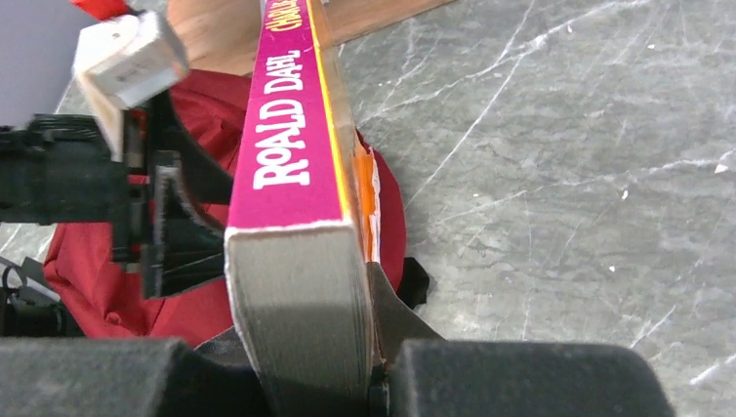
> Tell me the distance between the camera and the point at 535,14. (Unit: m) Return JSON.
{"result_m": 0.461}
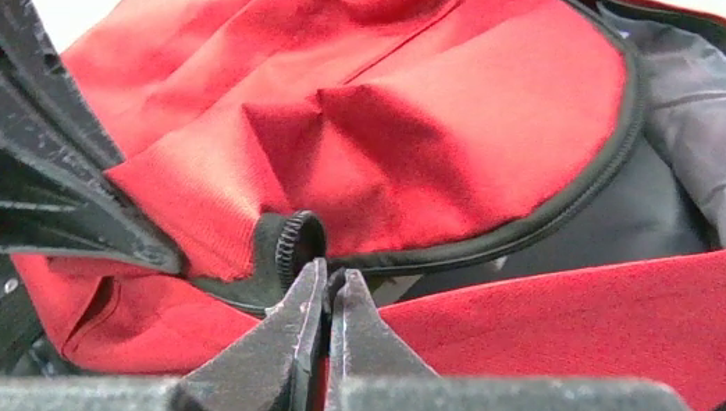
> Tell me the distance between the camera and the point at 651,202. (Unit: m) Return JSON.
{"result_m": 0.250}
